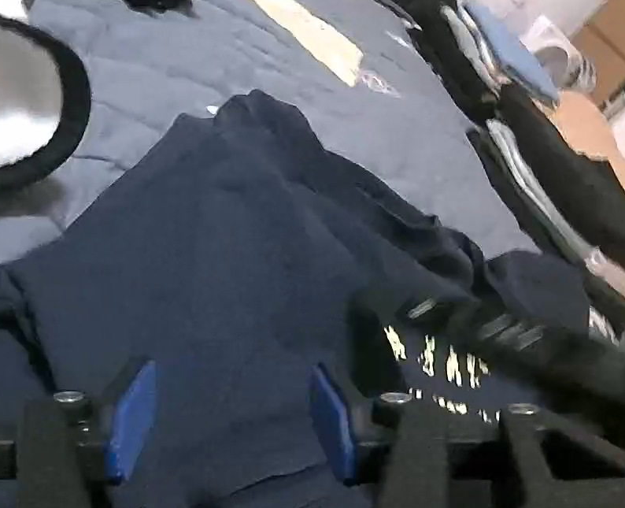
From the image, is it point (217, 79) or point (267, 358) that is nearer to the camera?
point (267, 358)

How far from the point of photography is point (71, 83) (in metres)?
0.228

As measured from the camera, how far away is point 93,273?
22.3 cm

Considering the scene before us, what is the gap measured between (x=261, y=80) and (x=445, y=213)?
24.1 cm

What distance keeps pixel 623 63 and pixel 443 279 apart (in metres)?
1.706

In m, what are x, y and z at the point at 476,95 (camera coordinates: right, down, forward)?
(0.311, -0.289, 1.046)

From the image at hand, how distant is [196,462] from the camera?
0.216m

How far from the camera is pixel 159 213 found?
0.869 ft

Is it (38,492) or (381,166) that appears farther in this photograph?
(381,166)

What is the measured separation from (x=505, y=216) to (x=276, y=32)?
38.2 centimetres

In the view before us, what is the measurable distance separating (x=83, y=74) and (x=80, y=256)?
0.077 metres

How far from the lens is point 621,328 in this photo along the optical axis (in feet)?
2.777

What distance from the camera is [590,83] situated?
5.836 ft

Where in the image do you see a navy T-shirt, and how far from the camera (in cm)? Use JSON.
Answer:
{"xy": [218, 222], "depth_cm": 28.4}

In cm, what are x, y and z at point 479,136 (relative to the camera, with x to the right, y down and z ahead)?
(27.7, -18.8, 93.0)

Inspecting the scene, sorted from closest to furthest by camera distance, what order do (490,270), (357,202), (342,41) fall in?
(357,202) < (490,270) < (342,41)

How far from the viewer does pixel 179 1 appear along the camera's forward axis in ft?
1.669

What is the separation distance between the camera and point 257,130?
0.404 meters
